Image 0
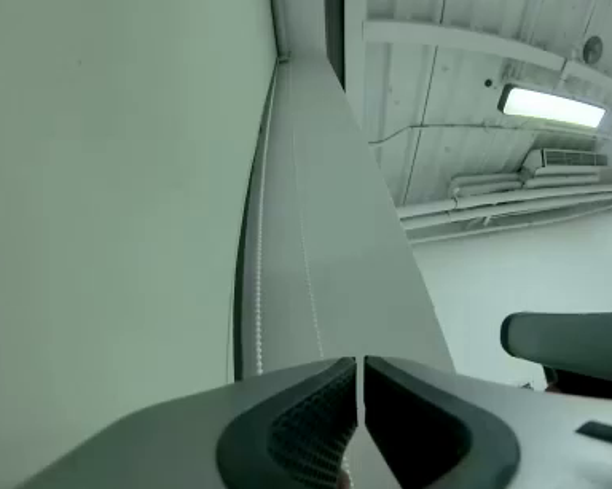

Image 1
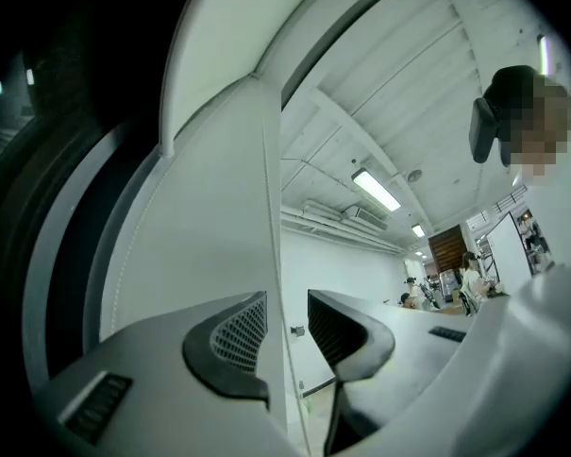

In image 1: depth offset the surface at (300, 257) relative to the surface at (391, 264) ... -117 centimetres.
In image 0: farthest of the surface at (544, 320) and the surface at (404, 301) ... The surface at (404, 301).
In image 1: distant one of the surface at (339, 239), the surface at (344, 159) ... The surface at (339, 239).
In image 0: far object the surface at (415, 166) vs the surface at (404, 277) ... The surface at (415, 166).
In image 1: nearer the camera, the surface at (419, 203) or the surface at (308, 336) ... The surface at (308, 336).
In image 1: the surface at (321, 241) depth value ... 285 centimetres.
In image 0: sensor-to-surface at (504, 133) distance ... 157 centimetres.
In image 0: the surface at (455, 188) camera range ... 201 centimetres.
